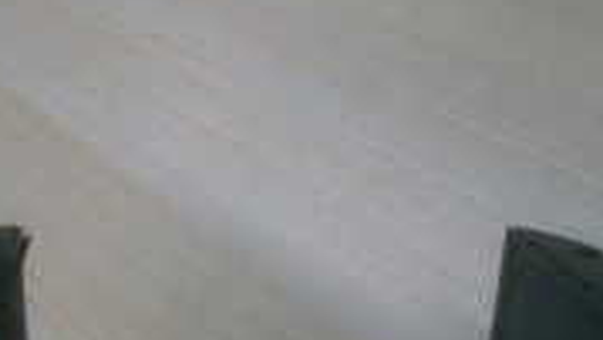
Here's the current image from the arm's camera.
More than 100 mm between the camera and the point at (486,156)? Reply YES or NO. YES
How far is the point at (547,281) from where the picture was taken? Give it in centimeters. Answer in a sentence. The point at (547,281) lies at roughly 9.0 cm from the camera.
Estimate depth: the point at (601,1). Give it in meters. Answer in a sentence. The distance from the camera to the point at (601,1) is 0.151 m.
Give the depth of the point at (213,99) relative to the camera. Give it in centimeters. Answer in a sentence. The range from the camera to the point at (213,99) is 16.1 cm.
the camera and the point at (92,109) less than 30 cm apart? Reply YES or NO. YES
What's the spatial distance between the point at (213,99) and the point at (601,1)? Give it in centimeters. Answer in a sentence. distance from the point at (213,99) to the point at (601,1) is roughly 7.8 cm
